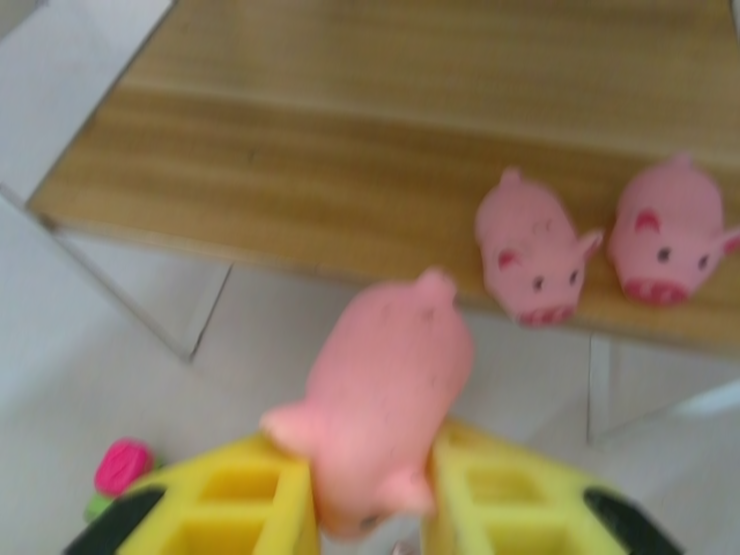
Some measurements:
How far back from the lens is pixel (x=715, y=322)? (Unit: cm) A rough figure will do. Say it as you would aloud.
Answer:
fifteen centimetres
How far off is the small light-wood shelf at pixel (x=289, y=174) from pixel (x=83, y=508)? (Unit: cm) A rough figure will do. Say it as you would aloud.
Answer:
twenty-five centimetres
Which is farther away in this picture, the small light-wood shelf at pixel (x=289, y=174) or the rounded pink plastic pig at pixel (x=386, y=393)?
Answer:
the small light-wood shelf
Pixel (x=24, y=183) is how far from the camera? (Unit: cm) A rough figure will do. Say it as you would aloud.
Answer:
forty-one centimetres
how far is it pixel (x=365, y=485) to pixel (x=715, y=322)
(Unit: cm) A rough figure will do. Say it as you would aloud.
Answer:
fourteen centimetres
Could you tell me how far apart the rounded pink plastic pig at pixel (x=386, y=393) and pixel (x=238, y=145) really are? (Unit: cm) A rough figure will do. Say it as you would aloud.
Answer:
sixteen centimetres
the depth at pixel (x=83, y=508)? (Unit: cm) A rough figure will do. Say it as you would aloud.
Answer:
twenty-eight centimetres
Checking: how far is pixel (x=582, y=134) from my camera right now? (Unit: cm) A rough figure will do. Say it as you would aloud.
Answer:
nineteen centimetres
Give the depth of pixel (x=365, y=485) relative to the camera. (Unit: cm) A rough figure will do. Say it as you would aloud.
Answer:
seven centimetres
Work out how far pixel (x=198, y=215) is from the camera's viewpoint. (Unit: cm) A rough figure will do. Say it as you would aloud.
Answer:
eighteen centimetres
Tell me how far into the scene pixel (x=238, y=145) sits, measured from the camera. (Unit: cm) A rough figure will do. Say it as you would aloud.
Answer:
twenty centimetres
